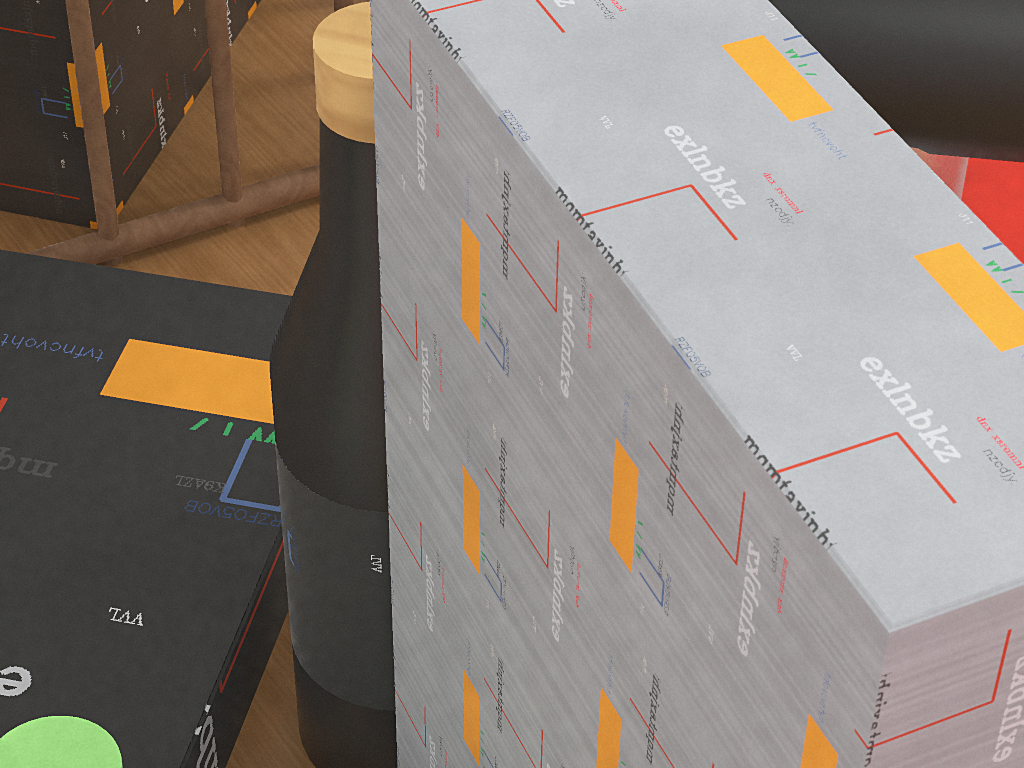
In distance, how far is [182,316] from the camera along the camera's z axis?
72.5cm

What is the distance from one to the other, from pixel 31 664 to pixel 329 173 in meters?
0.189

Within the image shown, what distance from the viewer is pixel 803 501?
32.2cm

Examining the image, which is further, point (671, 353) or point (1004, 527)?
point (671, 353)

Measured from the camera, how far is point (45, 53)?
76.3 cm

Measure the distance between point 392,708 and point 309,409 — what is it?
0.102 metres

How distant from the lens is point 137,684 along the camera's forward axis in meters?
0.614

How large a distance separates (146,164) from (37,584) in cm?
23.7

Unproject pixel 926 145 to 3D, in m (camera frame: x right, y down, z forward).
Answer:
(0.117, -0.067, 0.643)

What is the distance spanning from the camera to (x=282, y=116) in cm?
86.3

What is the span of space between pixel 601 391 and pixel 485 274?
0.160ft

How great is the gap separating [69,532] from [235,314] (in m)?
0.104

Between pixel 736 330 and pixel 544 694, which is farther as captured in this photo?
pixel 544 694

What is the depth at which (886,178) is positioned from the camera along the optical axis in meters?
0.378

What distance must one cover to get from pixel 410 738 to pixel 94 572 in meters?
0.120

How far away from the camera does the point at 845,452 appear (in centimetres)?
33.0

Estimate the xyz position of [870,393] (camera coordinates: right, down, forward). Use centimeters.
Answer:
(5.3, 0.1, 33.9)

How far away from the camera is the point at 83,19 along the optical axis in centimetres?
72.8

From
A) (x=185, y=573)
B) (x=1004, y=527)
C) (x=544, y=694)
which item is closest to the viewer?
(x=1004, y=527)

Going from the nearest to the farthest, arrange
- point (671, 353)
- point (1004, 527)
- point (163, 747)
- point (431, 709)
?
point (1004, 527) → point (671, 353) → point (431, 709) → point (163, 747)

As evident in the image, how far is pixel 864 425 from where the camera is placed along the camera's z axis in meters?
0.334

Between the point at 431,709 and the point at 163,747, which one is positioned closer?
the point at 431,709

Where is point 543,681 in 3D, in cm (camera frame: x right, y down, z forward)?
(0.6, 6.0, 45.7)
